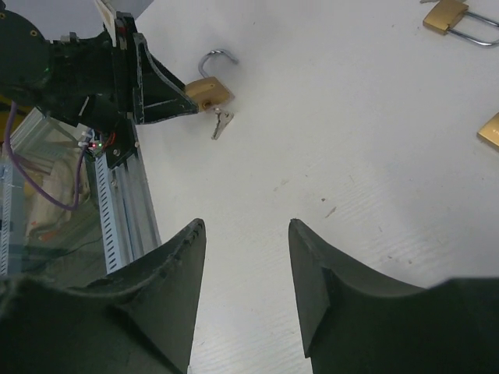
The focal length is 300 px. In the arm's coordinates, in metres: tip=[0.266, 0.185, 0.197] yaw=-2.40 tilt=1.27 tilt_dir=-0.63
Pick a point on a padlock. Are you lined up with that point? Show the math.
Padlock: at (447, 12)
Where the gripper would land if lowered straight down: (345, 258)
Error right in the image ≈ 0.127 m
Error up in the image ≈ 0.230 m
Image right, in the arm's axes = (cos(yaw), sin(yaw)) = (cos(-2.40), sin(-2.40)) = (-0.737, -0.675)
Image up, in the arm's axes = (-sin(yaw), cos(yaw)) = (0.675, -0.737)
Move = error right * image right + error up * image up = 0.127 * (-0.737, -0.675) + 0.230 * (0.675, -0.737) = (0.062, -0.255) m
Target = tip + move = (0.266, 0.185) + (0.062, -0.255) = (0.328, -0.070) m
Length of the move = sqrt(0.062^2 + (-0.255)^2) = 0.262 m
Lined up (within 0.02 m)? 0.262 >= 0.02, so no
